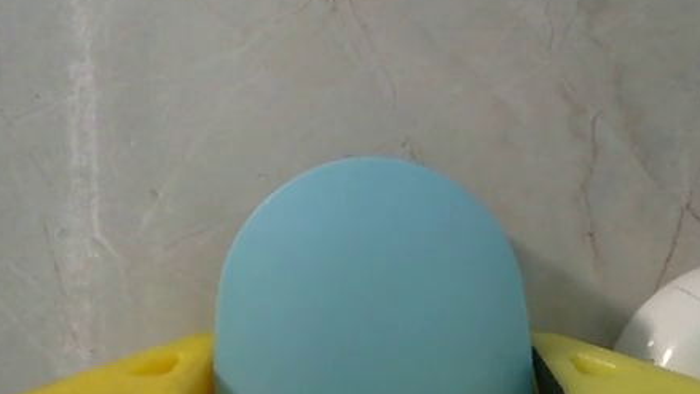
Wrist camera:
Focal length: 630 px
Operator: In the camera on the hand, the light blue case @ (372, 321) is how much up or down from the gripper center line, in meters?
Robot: up: 0.015 metres
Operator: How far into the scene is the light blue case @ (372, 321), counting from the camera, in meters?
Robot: around 0.080 metres
